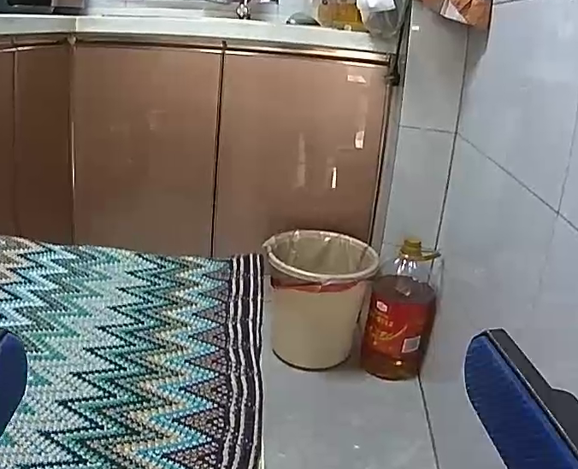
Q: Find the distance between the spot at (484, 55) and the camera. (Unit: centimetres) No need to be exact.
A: 99 cm or so.
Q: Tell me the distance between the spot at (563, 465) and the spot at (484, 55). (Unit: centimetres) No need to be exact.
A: Straight line: 107 cm.
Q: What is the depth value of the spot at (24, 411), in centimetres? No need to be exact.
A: Depth: 40 cm.
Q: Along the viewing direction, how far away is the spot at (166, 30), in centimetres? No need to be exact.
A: It's roughly 134 cm from the lens.
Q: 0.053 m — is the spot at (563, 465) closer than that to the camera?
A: Nope
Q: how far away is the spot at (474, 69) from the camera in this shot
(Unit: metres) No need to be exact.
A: Roughly 1.08 m.
